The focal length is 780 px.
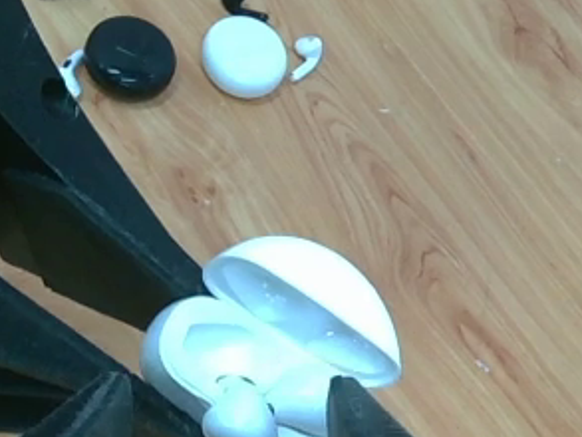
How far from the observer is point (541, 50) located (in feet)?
1.827

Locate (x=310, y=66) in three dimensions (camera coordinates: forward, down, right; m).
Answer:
(0.474, -0.090, 0.012)

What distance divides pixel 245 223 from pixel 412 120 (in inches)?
5.41

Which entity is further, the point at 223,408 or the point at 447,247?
the point at 447,247

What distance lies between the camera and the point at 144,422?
16.0 centimetres

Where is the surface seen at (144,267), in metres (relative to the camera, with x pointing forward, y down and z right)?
(0.165, 0.011, -0.032)

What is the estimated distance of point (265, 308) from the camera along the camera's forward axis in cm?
15.9

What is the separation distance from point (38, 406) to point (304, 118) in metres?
0.318

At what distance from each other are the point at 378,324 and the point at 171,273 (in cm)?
4.5

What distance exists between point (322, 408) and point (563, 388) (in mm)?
332

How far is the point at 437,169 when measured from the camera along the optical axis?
18.93 inches

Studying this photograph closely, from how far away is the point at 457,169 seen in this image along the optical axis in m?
0.487

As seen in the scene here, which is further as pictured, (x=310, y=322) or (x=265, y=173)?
(x=265, y=173)

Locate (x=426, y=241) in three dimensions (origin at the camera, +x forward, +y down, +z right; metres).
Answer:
(0.456, 0.014, 0.079)

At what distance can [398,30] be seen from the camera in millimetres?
518

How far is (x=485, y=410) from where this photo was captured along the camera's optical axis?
0.421m

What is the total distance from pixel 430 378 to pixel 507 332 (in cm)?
6.1

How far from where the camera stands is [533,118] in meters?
0.527

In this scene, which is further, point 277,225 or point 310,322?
point 277,225

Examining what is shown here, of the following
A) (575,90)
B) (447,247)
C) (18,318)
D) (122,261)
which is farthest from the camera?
(575,90)

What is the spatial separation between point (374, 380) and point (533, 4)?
476 mm

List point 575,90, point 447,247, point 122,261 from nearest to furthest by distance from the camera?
1. point 122,261
2. point 447,247
3. point 575,90

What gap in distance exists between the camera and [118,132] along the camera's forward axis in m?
0.417
